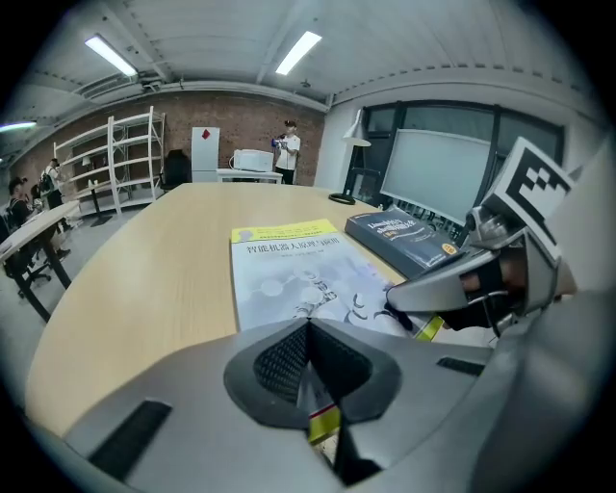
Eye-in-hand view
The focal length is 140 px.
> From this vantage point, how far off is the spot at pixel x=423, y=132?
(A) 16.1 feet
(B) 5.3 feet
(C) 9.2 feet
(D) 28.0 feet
B
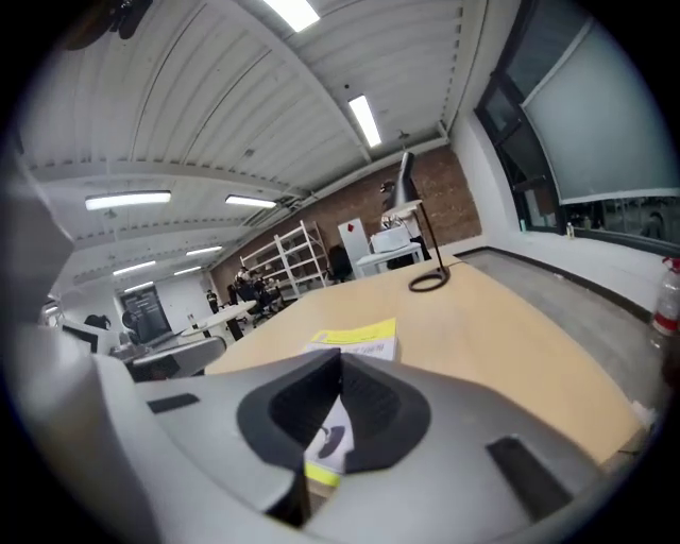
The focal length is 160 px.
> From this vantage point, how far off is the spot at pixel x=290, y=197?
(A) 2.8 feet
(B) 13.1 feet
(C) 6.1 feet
B
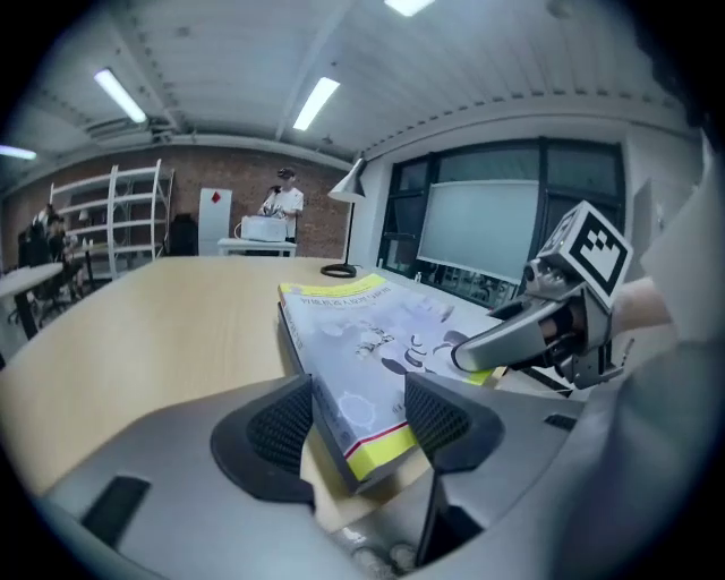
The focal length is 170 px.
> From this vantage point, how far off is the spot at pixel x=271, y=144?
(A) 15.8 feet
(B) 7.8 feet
B
